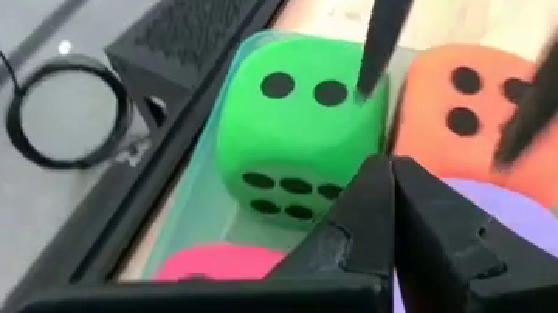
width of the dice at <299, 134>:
7.5 centimetres
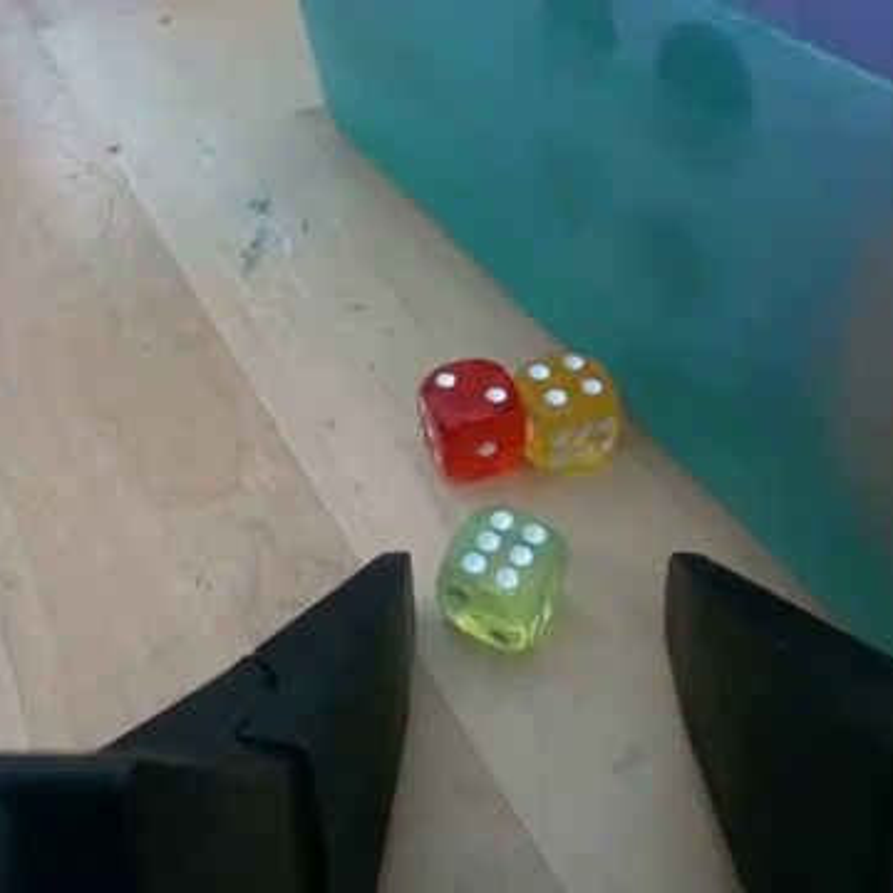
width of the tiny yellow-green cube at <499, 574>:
1.7 centimetres
